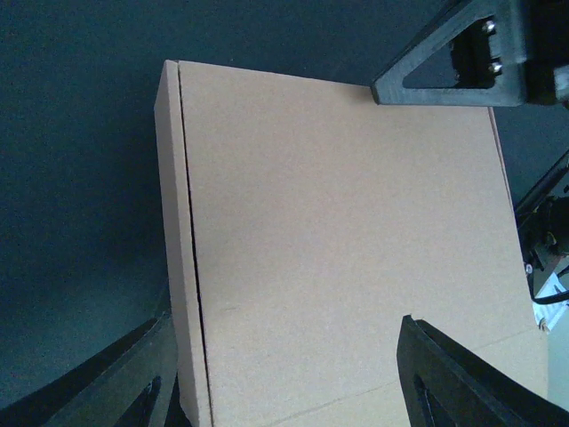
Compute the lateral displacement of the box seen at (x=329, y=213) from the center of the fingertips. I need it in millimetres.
22 mm to the right.
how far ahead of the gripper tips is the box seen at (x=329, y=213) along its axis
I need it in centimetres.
10.5 cm.
